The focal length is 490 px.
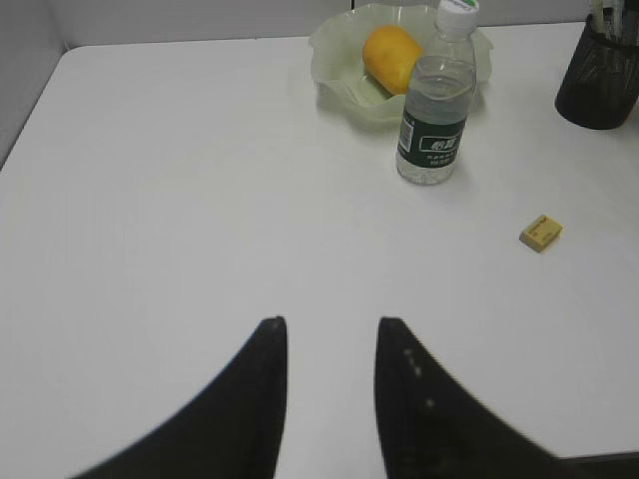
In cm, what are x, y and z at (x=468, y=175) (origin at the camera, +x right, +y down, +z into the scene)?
(15.2, -4.8, 50.0)

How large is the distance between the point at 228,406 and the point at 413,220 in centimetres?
39.7

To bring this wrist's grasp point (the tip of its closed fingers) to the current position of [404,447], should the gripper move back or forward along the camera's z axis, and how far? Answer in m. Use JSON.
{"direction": "back", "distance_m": 0.034}

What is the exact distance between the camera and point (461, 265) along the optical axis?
0.426 m

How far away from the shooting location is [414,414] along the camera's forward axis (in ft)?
0.259

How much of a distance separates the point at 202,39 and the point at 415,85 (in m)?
0.376

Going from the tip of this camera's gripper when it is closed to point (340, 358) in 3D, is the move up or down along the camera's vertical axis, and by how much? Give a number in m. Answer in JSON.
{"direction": "down", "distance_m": 0.067}

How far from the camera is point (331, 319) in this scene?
15.42 inches

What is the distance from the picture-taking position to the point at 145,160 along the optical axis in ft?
1.707

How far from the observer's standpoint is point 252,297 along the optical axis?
40.6 cm

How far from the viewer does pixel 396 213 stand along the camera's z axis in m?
0.467

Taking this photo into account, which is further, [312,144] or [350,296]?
[312,144]

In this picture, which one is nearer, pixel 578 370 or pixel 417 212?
pixel 578 370

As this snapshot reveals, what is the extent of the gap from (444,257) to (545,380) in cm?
12.3

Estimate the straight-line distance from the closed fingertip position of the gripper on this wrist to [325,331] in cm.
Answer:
27.0

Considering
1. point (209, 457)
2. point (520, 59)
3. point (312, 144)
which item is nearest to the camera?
point (209, 457)

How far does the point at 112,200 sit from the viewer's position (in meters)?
0.481

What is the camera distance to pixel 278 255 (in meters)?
0.435

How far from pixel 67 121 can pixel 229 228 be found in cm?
25.8

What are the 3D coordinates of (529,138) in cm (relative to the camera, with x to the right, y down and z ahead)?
(22.9, -9.2, 53.8)

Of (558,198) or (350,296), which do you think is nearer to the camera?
(350,296)

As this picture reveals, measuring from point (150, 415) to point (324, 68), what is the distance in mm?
404

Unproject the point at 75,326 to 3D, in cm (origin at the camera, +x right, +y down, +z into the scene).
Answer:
(-19.2, 8.2, 39.0)

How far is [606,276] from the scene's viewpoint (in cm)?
41.7

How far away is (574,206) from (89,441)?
0.451 m

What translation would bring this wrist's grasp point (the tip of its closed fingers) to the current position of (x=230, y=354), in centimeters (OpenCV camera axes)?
(-7.0, 6.5, 25.3)

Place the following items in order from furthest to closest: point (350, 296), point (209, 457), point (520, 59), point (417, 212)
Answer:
point (520, 59) → point (417, 212) → point (350, 296) → point (209, 457)
